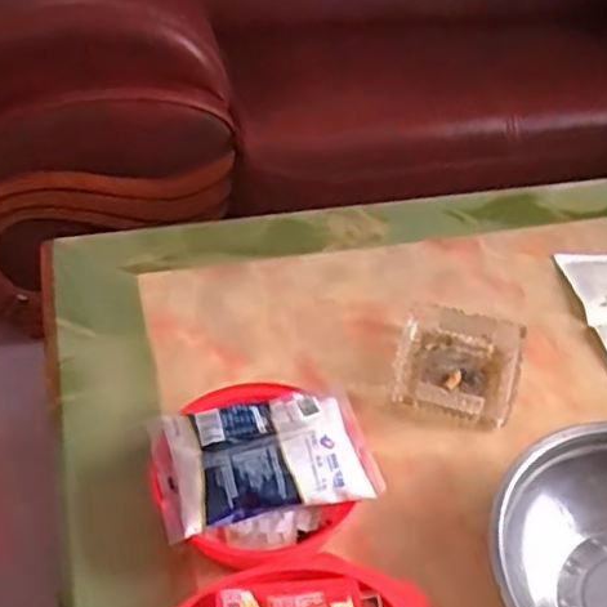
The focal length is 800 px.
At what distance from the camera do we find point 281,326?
850mm

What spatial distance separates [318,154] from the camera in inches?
55.72

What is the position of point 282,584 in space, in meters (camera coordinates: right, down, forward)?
(-0.015, 0.202, 0.576)

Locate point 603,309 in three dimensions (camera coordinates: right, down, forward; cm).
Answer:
(33.6, 0.7, 87.9)

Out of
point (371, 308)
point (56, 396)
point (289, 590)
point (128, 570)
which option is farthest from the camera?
point (371, 308)

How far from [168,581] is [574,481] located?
1.134 ft

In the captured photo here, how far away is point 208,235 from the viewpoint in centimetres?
97.3

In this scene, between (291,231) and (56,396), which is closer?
(56,396)

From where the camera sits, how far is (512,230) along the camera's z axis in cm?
100.9

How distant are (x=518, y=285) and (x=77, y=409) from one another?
1.642 ft

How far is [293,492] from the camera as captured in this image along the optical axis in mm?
617

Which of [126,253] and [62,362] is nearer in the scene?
[62,362]

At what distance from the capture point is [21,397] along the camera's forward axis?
1.409 meters

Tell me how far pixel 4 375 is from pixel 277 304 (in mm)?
758

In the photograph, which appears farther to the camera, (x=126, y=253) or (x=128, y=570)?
(x=126, y=253)

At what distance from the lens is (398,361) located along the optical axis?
2.603 feet

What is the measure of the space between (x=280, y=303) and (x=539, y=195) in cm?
41.1

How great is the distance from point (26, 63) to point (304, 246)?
1.956 ft

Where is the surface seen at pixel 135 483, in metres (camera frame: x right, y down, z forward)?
(-0.144, 0.155, 0.696)

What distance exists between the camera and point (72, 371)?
0.784 meters

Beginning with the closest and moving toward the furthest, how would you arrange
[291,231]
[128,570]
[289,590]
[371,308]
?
[289,590], [128,570], [371,308], [291,231]

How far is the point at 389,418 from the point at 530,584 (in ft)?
0.675

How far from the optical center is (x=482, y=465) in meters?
0.734
